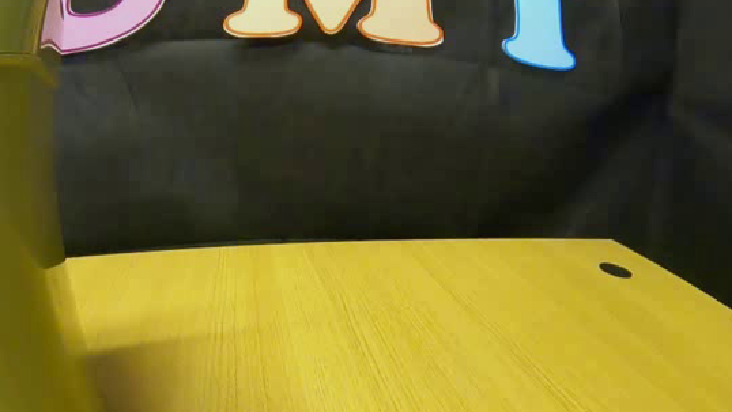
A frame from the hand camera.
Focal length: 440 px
| distance from camera to pixel column 286, row 286 | 43.7 centimetres |
| distance between pixel column 301, row 302 and pixel column 286, row 286 | 4.1 centimetres |
| Euclidean distance pixel column 159, row 94 to pixel column 422, row 328 | 51.2 centimetres |
| estimated depth of pixel column 159, row 94 | 56.3 centimetres |
| camera distance pixel column 335, row 165 minus pixel column 301, row 302 | 25.3 centimetres |
| range to pixel column 195, row 38 | 55.6 centimetres |
| pixel column 422, row 328 depth estimate | 36.8 centimetres |
| estimated depth of pixel column 210, row 146 | 60.2 centimetres |
